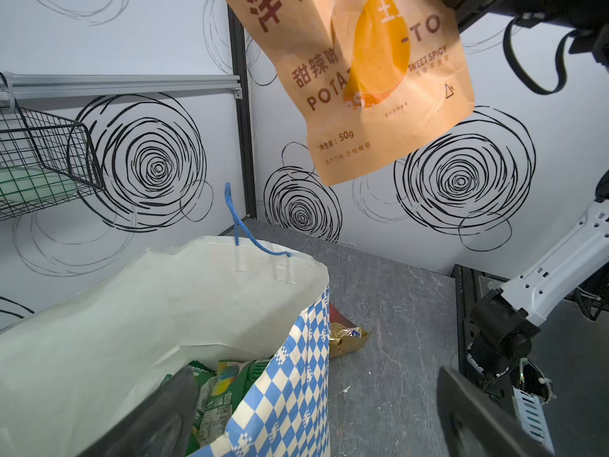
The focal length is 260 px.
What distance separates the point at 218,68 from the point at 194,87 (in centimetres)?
11.9

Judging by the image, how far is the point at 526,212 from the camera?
60.6 cm

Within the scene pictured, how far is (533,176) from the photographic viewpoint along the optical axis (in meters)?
0.572

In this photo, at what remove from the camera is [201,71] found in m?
0.685

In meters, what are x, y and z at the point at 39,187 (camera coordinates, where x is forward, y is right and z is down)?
(0.320, -0.313, -0.045)

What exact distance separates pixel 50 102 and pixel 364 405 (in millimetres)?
704

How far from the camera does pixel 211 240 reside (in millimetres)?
356

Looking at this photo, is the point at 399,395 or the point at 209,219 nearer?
the point at 399,395

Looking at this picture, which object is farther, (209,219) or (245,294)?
(209,219)

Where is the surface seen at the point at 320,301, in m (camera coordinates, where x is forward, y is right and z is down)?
(0.266, 0.017, 0.071)

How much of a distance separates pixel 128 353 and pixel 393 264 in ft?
2.082

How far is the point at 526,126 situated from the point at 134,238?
93.6 centimetres

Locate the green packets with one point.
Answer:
(227, 379)

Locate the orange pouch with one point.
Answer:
(370, 90)

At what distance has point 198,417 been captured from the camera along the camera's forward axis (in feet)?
1.201

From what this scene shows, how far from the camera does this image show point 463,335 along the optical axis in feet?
1.738

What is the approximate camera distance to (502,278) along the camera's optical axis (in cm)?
68.8

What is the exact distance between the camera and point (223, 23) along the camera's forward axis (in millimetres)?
707

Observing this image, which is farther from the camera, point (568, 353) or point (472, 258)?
point (472, 258)
